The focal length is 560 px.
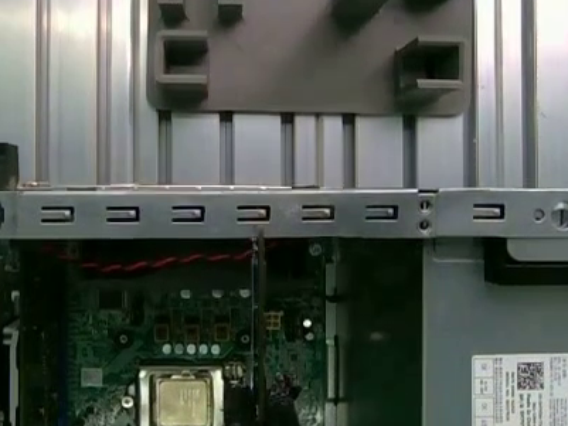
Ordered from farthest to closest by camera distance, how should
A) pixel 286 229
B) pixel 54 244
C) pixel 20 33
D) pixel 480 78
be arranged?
pixel 480 78 → pixel 20 33 → pixel 54 244 → pixel 286 229

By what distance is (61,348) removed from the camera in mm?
324

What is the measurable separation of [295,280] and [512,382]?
0.506 feet

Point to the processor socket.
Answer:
(183, 399)

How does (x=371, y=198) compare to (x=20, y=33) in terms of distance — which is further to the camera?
(x=20, y=33)

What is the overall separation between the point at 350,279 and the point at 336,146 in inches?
3.46

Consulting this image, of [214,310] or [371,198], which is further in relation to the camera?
[214,310]

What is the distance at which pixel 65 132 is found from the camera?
0.343 m

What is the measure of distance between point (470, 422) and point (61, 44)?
30.5cm

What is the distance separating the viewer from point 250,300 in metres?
0.348

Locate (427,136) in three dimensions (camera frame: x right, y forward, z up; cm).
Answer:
(9.2, 37.3, 5.0)

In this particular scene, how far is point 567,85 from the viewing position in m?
0.383

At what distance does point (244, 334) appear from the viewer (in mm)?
348

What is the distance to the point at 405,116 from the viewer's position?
1.215ft

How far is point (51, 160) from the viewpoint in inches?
13.46

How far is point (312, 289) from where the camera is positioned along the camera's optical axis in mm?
353

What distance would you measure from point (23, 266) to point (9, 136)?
0.373 feet

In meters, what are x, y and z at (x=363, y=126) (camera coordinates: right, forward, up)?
(0.050, 0.367, 0.056)
